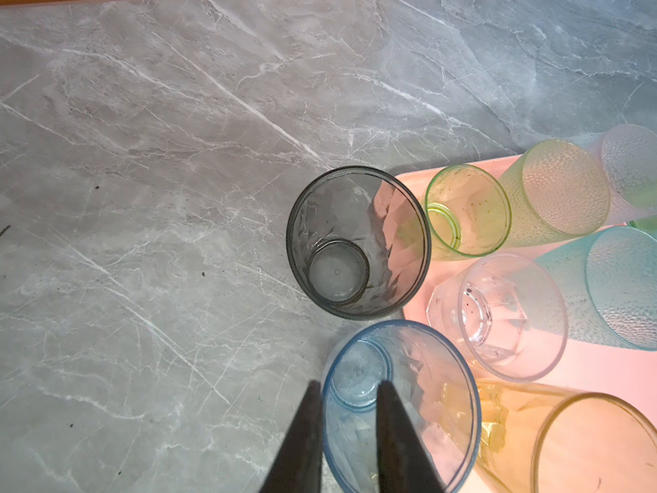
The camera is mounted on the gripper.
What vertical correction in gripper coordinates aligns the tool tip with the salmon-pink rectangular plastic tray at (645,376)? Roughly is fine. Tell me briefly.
Move the gripper 20 centimetres down.
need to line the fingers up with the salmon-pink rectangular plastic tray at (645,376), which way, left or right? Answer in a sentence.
Measured against the claw, the salmon-pink rectangular plastic tray at (645,376) lies right.
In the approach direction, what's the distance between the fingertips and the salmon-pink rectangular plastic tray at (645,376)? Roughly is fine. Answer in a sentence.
Projected onto the approach axis, the distance from the fingertips to the salmon-pink rectangular plastic tray at (645,376) comes to 16 centimetres.
